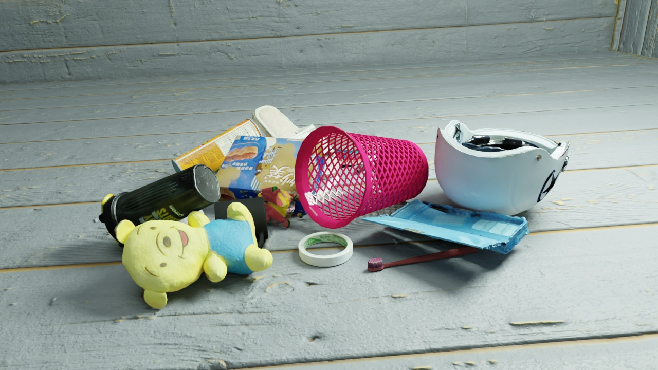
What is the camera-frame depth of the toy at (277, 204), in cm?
91.3
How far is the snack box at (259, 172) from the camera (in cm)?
101.0
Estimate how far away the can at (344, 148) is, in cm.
124.9
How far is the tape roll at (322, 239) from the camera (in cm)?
81.0
